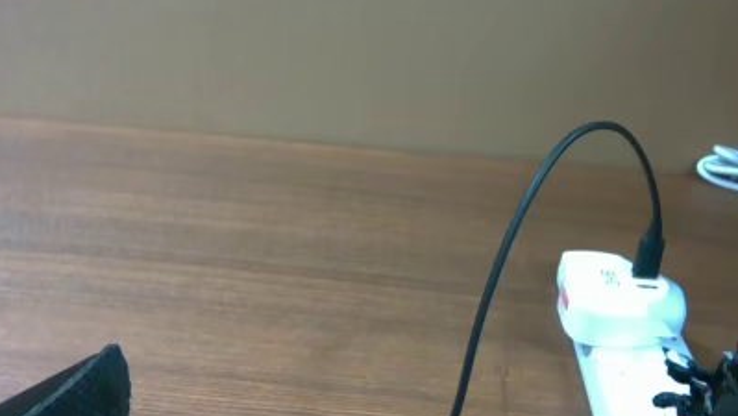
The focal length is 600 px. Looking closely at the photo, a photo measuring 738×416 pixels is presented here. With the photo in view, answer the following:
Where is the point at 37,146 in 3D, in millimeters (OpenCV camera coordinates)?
(-313, -59, 594)

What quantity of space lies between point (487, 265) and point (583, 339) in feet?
0.394

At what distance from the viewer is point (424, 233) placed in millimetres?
493

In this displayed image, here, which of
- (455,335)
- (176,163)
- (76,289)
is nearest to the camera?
(455,335)

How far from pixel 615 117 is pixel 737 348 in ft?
0.944

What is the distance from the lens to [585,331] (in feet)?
1.124

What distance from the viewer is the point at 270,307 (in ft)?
1.320

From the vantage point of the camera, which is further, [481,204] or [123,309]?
[481,204]

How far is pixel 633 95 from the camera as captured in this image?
588mm

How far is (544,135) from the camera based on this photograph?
0.619 meters

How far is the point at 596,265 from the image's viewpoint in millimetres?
353

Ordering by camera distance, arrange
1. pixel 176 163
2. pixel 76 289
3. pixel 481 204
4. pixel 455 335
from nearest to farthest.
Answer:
pixel 455 335
pixel 76 289
pixel 481 204
pixel 176 163

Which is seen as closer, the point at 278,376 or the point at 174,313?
the point at 278,376

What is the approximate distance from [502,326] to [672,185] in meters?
0.319

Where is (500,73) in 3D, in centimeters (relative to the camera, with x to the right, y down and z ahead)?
(13.4, -13.6, 59.0)

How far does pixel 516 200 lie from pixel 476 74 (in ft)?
0.450

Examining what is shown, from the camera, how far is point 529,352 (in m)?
0.374

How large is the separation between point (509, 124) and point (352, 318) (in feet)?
1.030

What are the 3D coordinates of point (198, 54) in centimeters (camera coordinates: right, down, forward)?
(-16.9, -15.4, 60.8)

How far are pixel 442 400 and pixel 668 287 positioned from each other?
14.6 centimetres

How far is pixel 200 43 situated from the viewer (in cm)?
60.2

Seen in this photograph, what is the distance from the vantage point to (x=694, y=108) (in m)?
0.589

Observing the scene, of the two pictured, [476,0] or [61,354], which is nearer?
[61,354]
